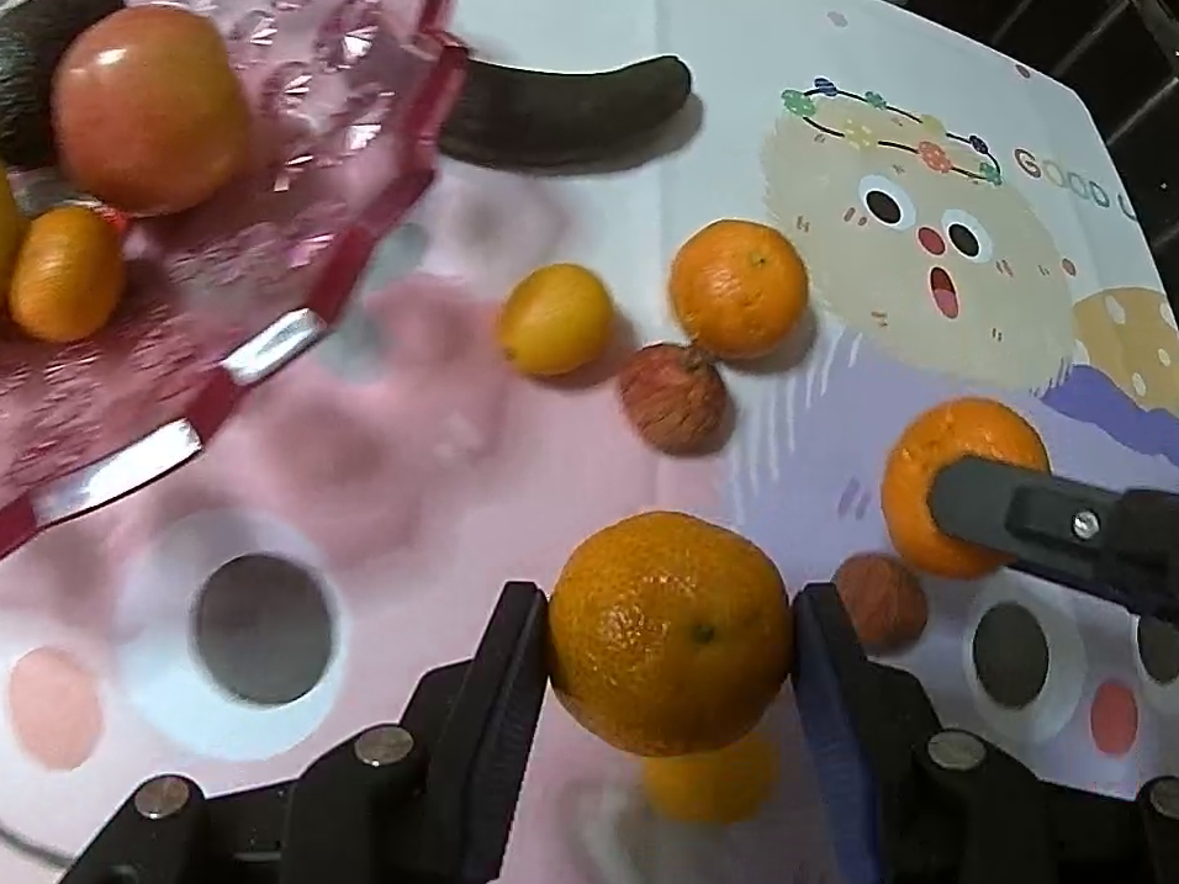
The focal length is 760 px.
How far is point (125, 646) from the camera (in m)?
0.16
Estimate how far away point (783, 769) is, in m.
0.21
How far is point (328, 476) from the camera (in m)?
0.20
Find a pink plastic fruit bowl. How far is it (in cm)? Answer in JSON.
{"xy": [281, 254], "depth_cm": 17.9}
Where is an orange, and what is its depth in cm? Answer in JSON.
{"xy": [665, 622], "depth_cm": 10.7}
